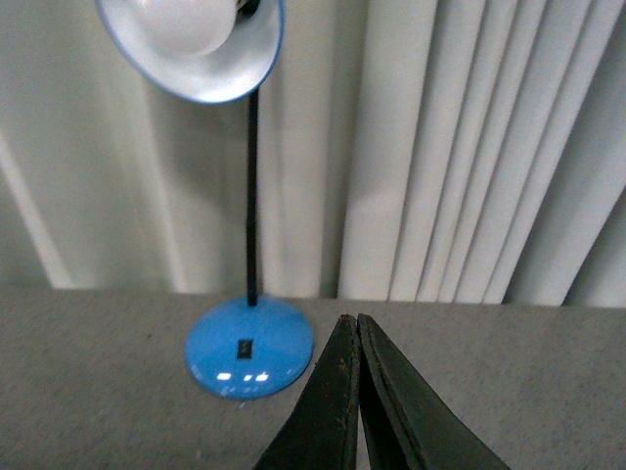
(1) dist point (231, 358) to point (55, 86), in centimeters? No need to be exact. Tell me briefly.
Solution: Point (231, 358) and point (55, 86) are 32 centimeters apart.
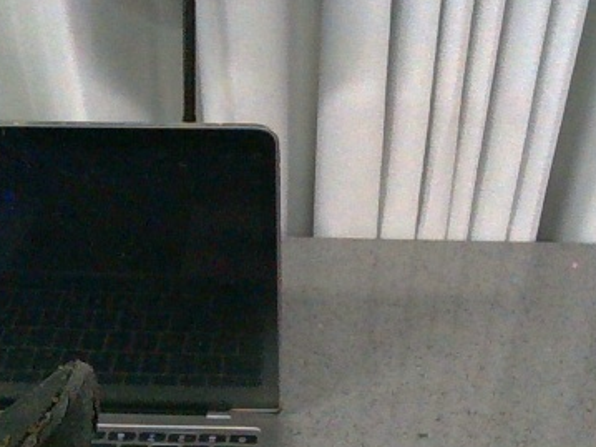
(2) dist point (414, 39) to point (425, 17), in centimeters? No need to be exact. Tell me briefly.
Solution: Point (414, 39) and point (425, 17) are 2 centimeters apart.
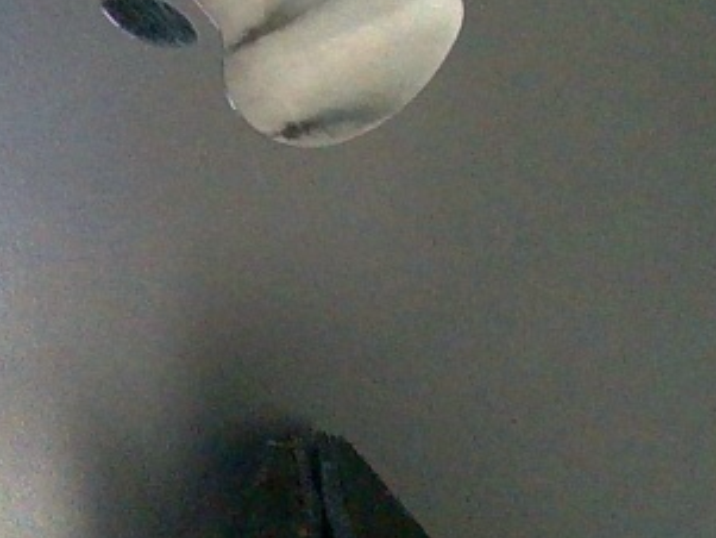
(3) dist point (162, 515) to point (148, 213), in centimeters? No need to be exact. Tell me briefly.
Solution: Point (162, 515) and point (148, 213) are 3 centimeters apart.
